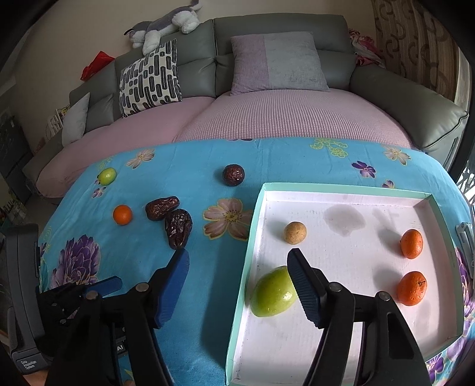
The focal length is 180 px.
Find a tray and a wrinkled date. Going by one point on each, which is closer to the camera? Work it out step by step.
Tray: at (356, 227), depth ≈ 19.4 cm
Wrinkled date: at (178, 224), depth ≈ 22.1 cm
Comparison: 19.4 < 22.1
Closer to the camera: tray
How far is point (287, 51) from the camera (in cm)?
53.2
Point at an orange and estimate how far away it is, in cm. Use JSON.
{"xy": [122, 215], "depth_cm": 25.9}
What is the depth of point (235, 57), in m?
0.63
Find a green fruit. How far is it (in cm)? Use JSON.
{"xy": [274, 294], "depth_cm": 13.6}
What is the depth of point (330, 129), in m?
0.38
